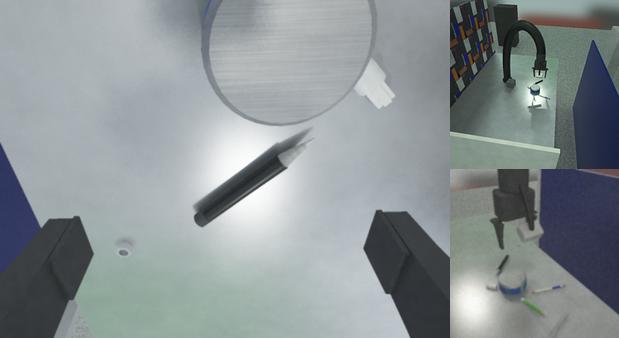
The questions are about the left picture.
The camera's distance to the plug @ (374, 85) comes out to 17.9 centimeters.
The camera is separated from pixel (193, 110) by 20.1 centimeters.
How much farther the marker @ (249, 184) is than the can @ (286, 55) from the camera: 7.6 centimeters.
